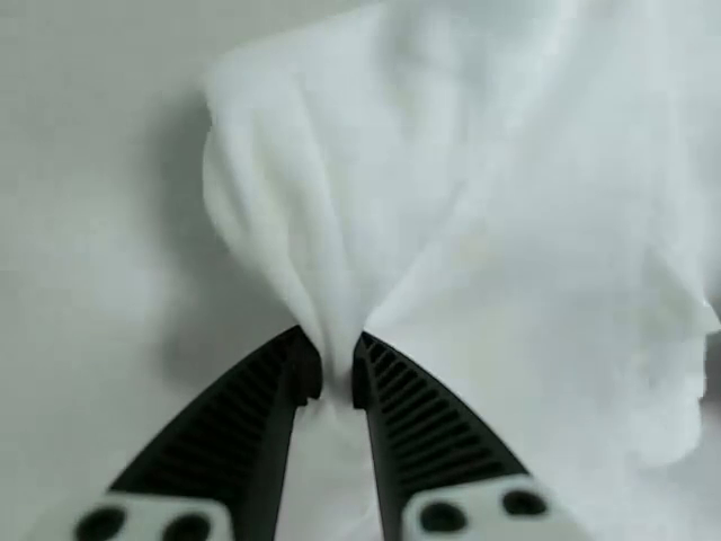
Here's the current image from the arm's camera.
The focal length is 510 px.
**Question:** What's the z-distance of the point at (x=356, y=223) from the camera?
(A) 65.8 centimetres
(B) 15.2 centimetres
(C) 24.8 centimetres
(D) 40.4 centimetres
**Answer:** (B) 15.2 centimetres

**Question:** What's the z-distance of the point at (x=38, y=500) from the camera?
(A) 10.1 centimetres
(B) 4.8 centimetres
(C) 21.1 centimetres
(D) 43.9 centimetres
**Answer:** (C) 21.1 centimetres

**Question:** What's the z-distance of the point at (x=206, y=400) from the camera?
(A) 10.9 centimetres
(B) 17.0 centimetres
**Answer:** (A) 10.9 centimetres

